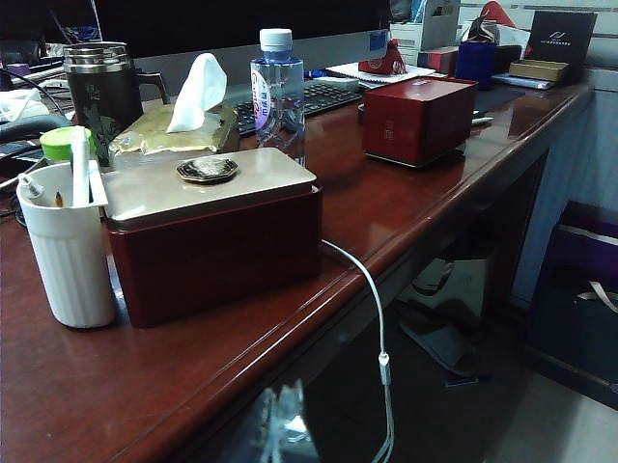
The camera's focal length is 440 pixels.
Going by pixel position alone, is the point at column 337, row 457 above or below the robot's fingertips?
Below.

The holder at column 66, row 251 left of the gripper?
Yes.

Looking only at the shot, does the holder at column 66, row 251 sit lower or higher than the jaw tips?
Higher.

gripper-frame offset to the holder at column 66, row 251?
Left by 15.8 cm, down by 8.2 cm, forward by 17.5 cm.

